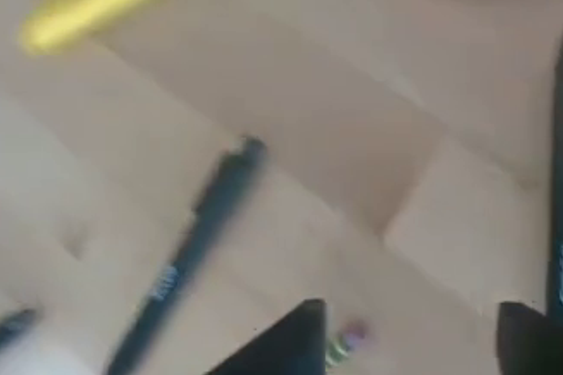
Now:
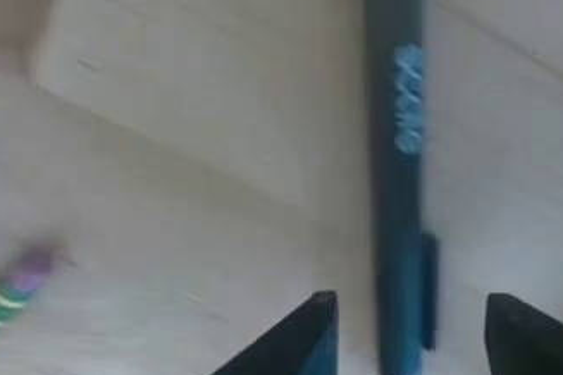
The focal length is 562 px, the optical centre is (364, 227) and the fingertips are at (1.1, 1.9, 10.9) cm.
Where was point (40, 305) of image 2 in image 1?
[355, 357]
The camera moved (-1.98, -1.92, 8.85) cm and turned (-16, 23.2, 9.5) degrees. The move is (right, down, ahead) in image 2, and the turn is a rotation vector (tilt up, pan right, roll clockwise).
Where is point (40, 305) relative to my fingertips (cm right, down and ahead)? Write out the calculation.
Same point in image 1: (355, 357)
Lens distortion: small
Corrected for the turn = (355, 357) rotated by (16, -23.2, -9.5) degrees = (126, 220)
Shift in x = 126 − 40 = 86 px
Pixels from centre = 126 − 364 = -238 px
Depth = (focal length × move right − pixels from centre × move ahead) / shift = (562 × (-1.98) − (-238) × 8.85) / 86 = (-1112.76 − (-2106.3)) / 86 = 993.54 / 86 = 11.6 cm
Right of the camera = (x − centre x) × depth / focal length = (40 − 364) × 11.6 / 562 = -6.7 cm
Down from the camera = (y − centre y) × depth / focal length = (305 − 227) × 11.6 / 562 = 1.6 cm
From the fingertips = (right, down, depth) − fingertips = (-6.7, 1.6, 11.6) − (1.1, 1.9, 10.9) = (-7.8, -0.3, 0.7) cm
Is that point where the fingertips would close? no
